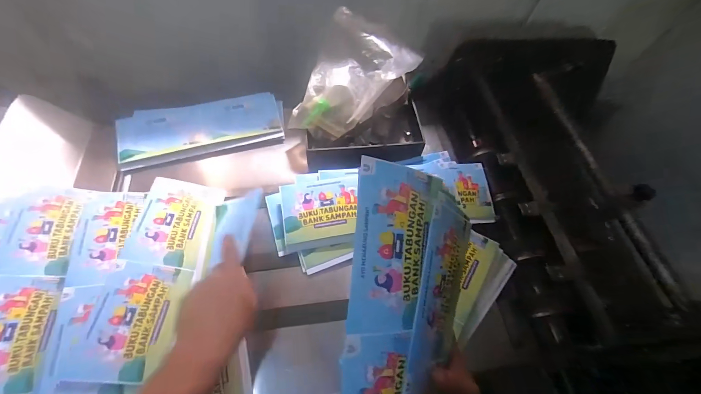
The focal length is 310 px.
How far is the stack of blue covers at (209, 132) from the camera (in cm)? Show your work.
Edge pixels: (116, 145), (281, 111)
Real size ≈ 34.2 cm
Apparent size = √((281 − 116)² + (145 − 111)²) = 168 px
Depth = focal length × real size ÷ apparent size = 310 × 34.2 ÷ 168 = 63.1 cm
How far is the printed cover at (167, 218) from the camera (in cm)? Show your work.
Edge pixels: (187, 181), (160, 264)
Real size ≈ 14.5 cm
Apparent size = √((187 − 160)² + (264 − 181)²) = 87 px
Depth = focal length × real size ÷ apparent size = 310 × 14.5 ÷ 87 = 51.7 cm
